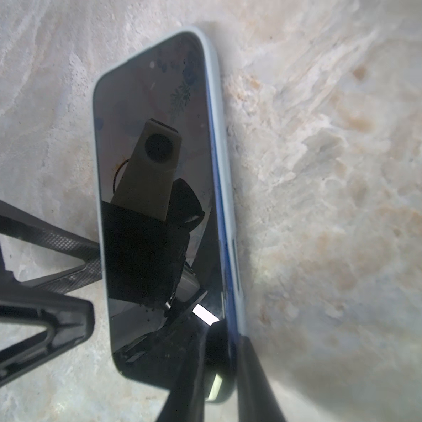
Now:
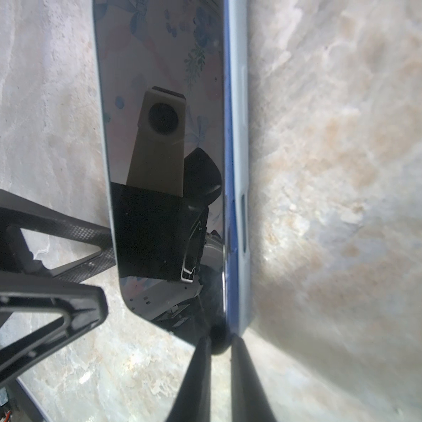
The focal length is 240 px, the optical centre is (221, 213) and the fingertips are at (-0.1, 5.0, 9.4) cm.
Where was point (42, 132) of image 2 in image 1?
[37, 171]
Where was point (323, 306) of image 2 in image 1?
[305, 386]
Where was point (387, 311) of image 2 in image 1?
[358, 397]
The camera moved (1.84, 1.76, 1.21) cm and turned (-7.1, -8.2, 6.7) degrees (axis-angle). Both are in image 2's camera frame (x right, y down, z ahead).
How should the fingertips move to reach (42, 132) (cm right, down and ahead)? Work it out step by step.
Match in image 1: (37, 171)
Lens distortion: small
Without the rotation = (37, 171) rotated by (7.1, 8.2, -6.7) degrees = (78, 164)
Shift in x = 78 - 42 = 36 px
Pixels from centre = 78 - 221 = -143 px
Depth = (focal length · move right - pixels from centre · move ahead) / shift = (240 · 1.84 - (-143) · 1.21) / 36 = (441.6 - (-173.03)) / 36 = 614.63 / 36 = 17.1 cm
Right of the camera ≈ -12.8 cm
Down from the camera ≈ -5.4 cm
From the fingertips = (right, down, depth) - fingertips = (-12.8, -5.4, 17.1) - (-0.1, 5.0, 9.4) = (-12.7, -10.4, 7.7) cm
Would the fingertips close on that exact spot? no
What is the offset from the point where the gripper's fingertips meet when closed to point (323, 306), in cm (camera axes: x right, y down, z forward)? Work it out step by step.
Match in image 1: (305, 386)
Lens distortion: small, but non-square pixels can throw off triangulation
Estimated depth ≈ 8.6 cm
Right of the camera ≈ 3.7 cm
Down from the camera ≈ 3.1 cm
From the fingertips = (right, down, depth) - fingertips = (3.7, 3.1, 8.6) - (-0.1, 5.0, 9.4) = (3.8, -1.9, -0.8) cm
Would the fingertips close on that exact spot? no
